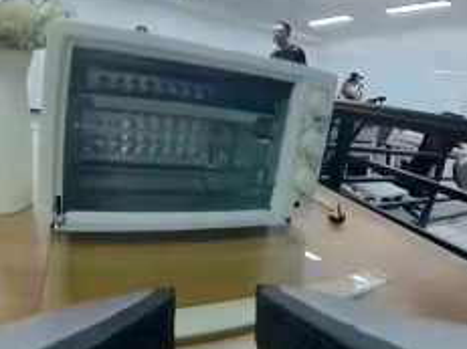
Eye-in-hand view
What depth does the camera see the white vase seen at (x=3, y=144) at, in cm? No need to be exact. About 37cm
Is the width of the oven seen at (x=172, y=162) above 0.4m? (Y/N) N
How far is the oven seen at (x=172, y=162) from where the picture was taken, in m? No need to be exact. About 0.44m
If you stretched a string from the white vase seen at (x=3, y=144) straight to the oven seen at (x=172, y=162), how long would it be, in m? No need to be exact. About 0.24m
